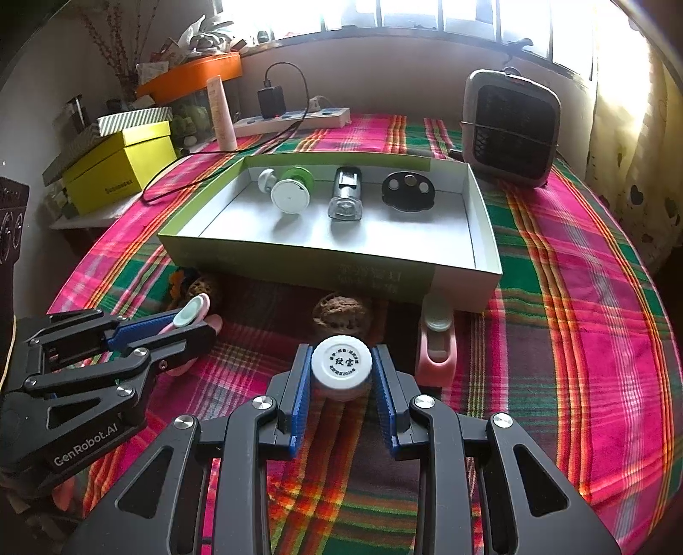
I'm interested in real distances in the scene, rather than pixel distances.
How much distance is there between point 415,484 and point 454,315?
9.9 centimetres

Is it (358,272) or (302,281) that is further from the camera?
(302,281)

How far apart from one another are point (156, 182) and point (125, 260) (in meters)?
0.230

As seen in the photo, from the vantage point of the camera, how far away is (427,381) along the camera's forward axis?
0.112 meters

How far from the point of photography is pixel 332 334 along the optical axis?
0.128 m

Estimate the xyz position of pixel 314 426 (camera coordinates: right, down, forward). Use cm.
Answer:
(-1.2, 6.8, 11.4)

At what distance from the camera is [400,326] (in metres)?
0.147

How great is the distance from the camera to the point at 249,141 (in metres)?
0.425

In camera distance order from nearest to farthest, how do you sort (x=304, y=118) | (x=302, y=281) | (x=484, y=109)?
(x=302, y=281), (x=484, y=109), (x=304, y=118)

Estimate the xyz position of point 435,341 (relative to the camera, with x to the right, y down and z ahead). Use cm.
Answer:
(4.6, 2.6, 11.8)

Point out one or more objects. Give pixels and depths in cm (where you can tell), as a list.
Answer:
- small white-capped jar (342, 363): 10.9 cm
- plaid tablecloth (576, 363)
- walnut (342, 318): 12.6 cm
- black disc (408, 192): 20.9 cm
- green-and-white spool (290, 192): 21.0 cm
- black-and-clear cylinder (347, 199)

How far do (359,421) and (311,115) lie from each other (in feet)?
1.585

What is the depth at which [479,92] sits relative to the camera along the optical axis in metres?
0.194

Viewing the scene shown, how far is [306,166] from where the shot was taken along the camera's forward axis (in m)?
0.254

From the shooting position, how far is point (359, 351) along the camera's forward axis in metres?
0.112

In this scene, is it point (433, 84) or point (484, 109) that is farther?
point (433, 84)

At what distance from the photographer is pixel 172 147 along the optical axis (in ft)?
1.405

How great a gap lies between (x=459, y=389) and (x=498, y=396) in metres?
0.024
